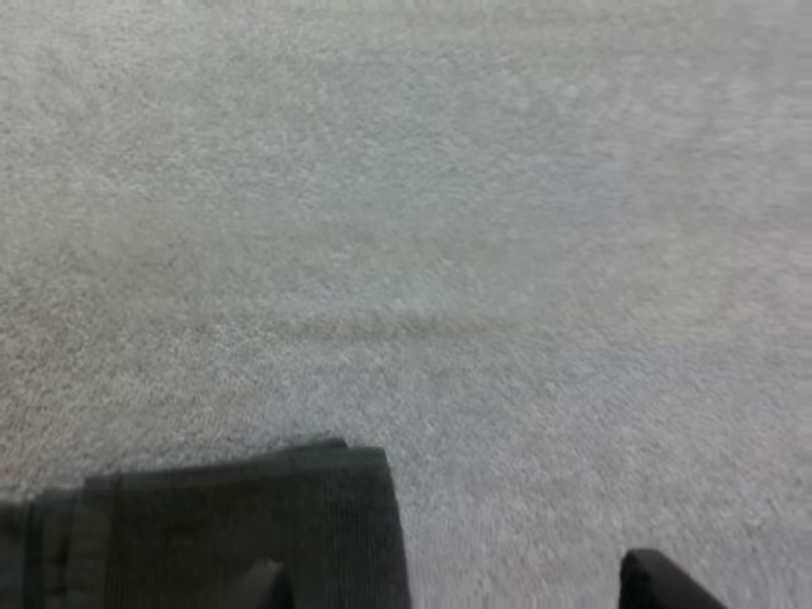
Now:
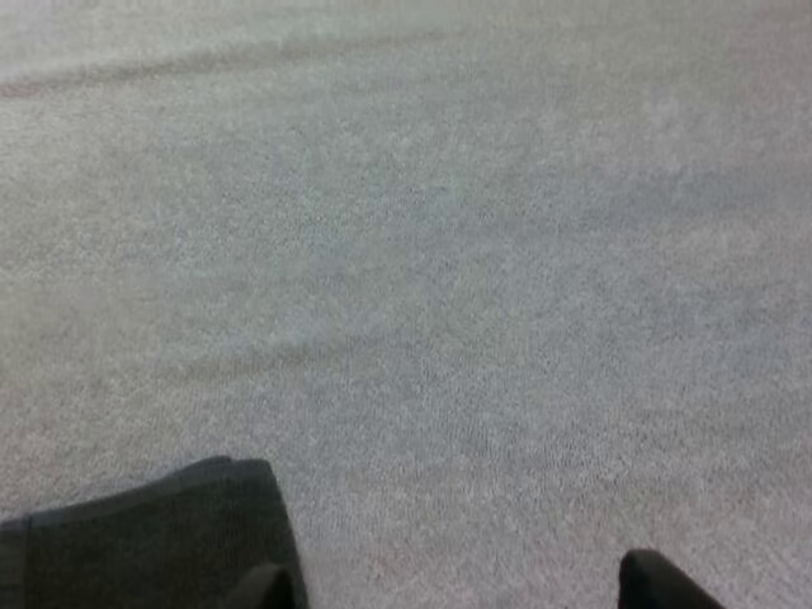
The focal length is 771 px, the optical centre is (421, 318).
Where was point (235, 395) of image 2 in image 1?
[350, 363]
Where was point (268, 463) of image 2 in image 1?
[384, 453]
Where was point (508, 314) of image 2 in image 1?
[663, 315]
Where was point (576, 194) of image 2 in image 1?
[759, 184]
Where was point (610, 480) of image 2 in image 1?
[755, 525]
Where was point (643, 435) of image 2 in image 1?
[797, 479]
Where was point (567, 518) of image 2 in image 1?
[702, 562]
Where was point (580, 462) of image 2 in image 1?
[724, 500]
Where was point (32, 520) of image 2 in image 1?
[121, 481]
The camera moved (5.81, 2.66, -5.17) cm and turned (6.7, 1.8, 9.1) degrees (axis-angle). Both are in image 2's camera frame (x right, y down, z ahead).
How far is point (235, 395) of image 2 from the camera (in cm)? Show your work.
Match in image 1: (350, 363)
Lens distortion: small
Without the rotation = (350, 363) rotated by (-6.7, -1.8, -9.1) degrees = (340, 467)
Shift in x = 340 - 235 = 105 px
Pixels from centre = 340 - 421 = -81 px
Depth = (focal length × move right - pixels from centre × move ahead) / shift = (771 × 5.81 - (-81) × (-5.17)) / 105 = (4479.51 - 418.77) / 105 = 4060.74 / 105 = 38.7 cm
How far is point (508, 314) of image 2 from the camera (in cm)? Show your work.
Match in image 1: (663, 315)
Lens distortion: small
Without the rotation = (663, 315) rotated by (-6.7, -1.8, -9.1) degrees = (641, 369)
Shift in x = 641 - 508 = 133 px
Pixels from centre = 641 - 421 = 220 px
Depth = (focal length × move right - pixels from centre × move ahead) / shift = (771 × 5.81 - 220 × (-5.17)) / 133 = (4479.51 - (-1137.4)) / 133 = 5616.91 / 133 = 42.2 cm
